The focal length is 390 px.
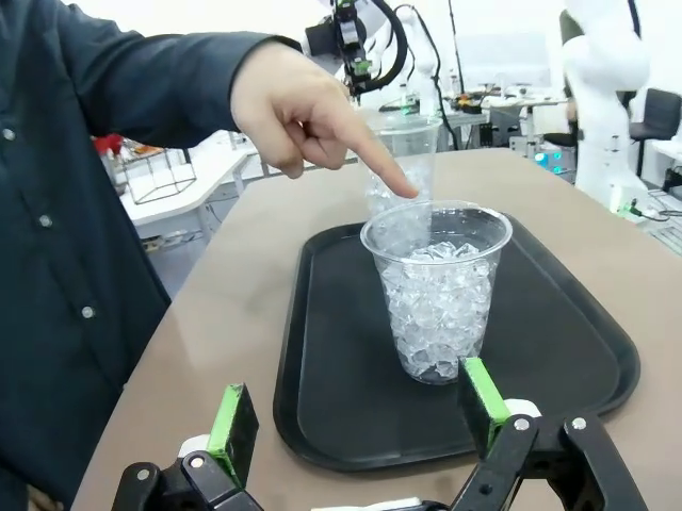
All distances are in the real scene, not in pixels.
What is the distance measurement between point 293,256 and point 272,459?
0.934 ft

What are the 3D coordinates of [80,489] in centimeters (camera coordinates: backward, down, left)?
(-19.8, 16.6, 19.0)

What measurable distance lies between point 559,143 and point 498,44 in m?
1.054

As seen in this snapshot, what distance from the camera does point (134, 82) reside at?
1.083 feet

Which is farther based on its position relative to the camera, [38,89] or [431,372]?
[38,89]

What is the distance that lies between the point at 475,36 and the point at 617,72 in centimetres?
186.0

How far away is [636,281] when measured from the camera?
12.24 inches

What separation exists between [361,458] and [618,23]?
763 millimetres

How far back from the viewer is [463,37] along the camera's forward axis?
2.061 metres

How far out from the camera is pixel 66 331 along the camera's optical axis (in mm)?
292

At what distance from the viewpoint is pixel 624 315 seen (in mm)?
276

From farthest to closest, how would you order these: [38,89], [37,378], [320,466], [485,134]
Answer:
1. [485,134]
2. [38,89]
3. [37,378]
4. [320,466]

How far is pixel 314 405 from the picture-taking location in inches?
10.24

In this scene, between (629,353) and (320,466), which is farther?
(629,353)

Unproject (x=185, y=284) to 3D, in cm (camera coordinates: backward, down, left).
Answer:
(-45.4, 2.9, 19.4)

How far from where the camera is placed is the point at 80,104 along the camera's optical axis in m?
0.344

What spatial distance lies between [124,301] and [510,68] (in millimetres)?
2373

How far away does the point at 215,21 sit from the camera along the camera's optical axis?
3.010 m

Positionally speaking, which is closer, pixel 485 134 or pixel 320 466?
pixel 320 466

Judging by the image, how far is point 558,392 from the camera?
0.225 m

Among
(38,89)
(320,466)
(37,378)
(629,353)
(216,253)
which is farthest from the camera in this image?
(216,253)

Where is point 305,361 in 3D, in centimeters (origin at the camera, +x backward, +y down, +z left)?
(-30.2, 8.0, 3.0)

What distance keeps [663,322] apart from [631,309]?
35mm
